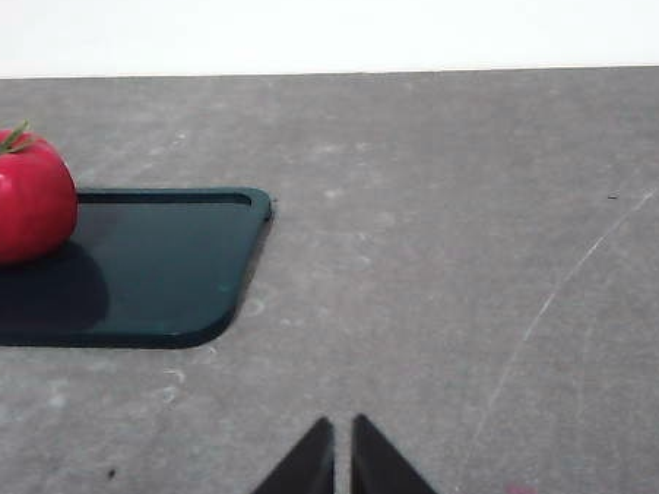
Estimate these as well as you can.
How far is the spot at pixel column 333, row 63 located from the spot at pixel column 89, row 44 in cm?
25.4

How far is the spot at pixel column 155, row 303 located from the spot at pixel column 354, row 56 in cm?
42.0

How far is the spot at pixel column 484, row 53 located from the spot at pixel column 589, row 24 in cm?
10.1

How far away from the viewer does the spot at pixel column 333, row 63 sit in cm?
68.9

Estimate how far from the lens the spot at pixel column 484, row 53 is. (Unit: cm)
67.2

